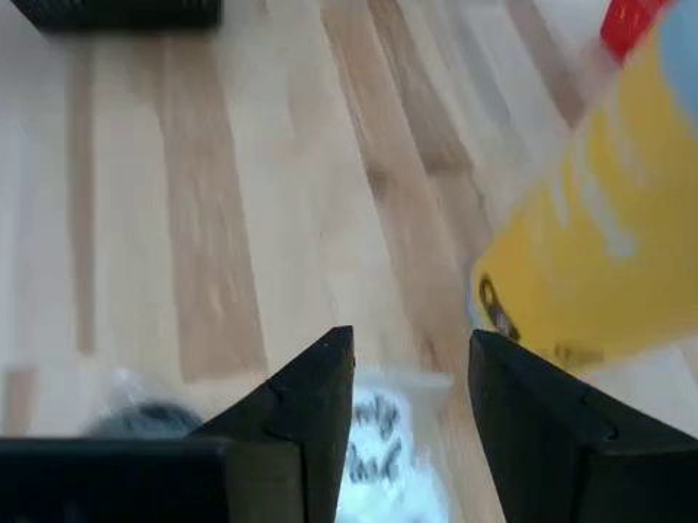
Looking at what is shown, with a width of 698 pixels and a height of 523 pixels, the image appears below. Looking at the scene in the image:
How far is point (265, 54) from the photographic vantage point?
373 mm

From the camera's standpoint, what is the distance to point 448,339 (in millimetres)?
287

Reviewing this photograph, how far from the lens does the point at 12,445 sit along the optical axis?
36mm

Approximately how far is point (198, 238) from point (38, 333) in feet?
0.327

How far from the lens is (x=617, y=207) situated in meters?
0.159

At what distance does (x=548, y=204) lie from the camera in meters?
0.197

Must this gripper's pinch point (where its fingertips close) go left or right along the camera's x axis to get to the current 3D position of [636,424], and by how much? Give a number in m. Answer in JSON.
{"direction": "right", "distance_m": 0.023}

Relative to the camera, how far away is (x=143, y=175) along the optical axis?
0.314 meters

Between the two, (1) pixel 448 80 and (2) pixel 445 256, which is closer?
(2) pixel 445 256

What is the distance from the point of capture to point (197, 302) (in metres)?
0.281

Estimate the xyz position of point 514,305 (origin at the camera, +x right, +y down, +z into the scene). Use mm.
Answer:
(85, 23, 240)

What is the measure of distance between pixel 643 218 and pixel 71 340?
27.9 cm

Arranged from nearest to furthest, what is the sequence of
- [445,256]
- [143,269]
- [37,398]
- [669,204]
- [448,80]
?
1. [669,204]
2. [37,398]
3. [143,269]
4. [445,256]
5. [448,80]

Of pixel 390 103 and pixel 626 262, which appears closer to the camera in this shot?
pixel 626 262

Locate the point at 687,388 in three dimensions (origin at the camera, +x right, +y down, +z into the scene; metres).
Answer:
(0.216, 0.081, 0.290)

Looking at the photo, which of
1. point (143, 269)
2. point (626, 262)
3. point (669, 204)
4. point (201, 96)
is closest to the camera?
point (669, 204)

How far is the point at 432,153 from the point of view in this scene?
0.349 metres

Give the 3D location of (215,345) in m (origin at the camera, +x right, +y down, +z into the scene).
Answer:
(-0.076, 0.048, 0.271)

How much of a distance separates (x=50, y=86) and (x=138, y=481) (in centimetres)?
38.3

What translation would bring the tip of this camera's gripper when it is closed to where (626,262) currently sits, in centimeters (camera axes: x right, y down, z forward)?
(8.5, -1.9, 5.7)

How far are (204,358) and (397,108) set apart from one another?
9.12 inches

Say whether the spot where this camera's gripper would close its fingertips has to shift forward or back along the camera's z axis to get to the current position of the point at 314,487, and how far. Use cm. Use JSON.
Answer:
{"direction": "back", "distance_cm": 4.3}

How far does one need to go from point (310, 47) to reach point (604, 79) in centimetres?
25.9

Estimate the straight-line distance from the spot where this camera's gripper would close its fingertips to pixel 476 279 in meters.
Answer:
0.184

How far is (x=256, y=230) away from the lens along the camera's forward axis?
1.002 ft

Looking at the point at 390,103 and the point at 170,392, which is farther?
the point at 390,103

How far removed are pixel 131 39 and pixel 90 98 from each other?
0.206ft
